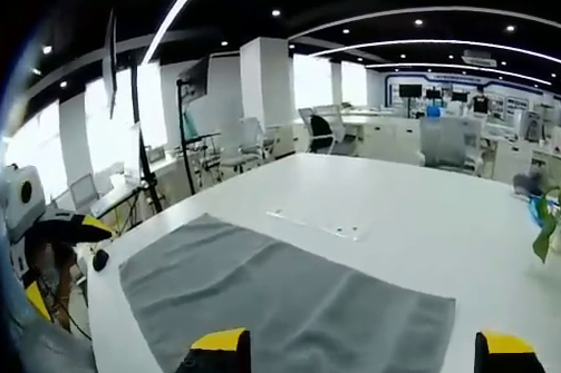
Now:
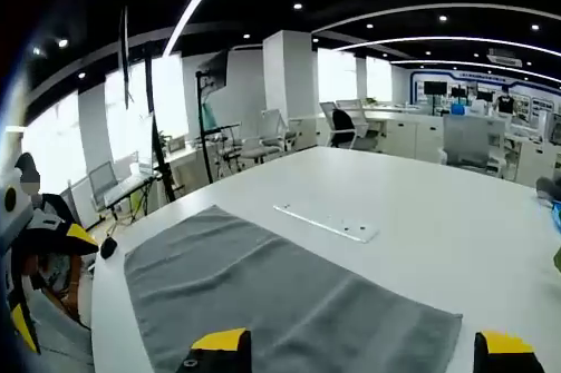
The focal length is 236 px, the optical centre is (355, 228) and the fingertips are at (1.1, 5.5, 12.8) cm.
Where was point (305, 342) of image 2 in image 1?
[318, 332]
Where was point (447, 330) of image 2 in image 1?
[444, 311]
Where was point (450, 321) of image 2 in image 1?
[445, 304]
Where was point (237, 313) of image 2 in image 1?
[247, 313]
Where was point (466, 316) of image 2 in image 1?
[459, 299]
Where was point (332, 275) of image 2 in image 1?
[334, 272]
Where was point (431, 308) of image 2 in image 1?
[426, 295]
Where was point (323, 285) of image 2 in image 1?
[327, 281]
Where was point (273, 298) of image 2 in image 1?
[281, 296]
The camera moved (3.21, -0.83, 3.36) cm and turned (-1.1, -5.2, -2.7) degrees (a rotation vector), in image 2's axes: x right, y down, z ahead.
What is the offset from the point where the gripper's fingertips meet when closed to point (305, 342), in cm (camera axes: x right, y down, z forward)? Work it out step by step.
Match in image 1: (318, 332)
Lens distortion: too large to triangulate
Depth by eye ≈ 26.2 cm
Right of the camera ≈ -6.2 cm
Down from the camera ≈ 14.1 cm
Offset = (right, down, depth) − fingertips = (-6.2, 14.1, 26.2) − (1.1, 5.5, 12.8) = (-7.3, 8.6, 13.4) cm
If I closed now, would that point be between the fingertips? no
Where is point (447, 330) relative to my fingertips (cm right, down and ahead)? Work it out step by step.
Match in image 1: (444, 311)
Lens distortion: too large to triangulate
Depth by eye ≈ 26.7 cm
Right of the camera ≈ 11.9 cm
Down from the camera ≈ 13.1 cm
Offset = (right, down, depth) − fingertips = (11.9, 13.1, 26.7) − (1.1, 5.5, 12.8) = (10.8, 7.6, 13.9) cm
If I closed now, would that point be between the fingertips? no
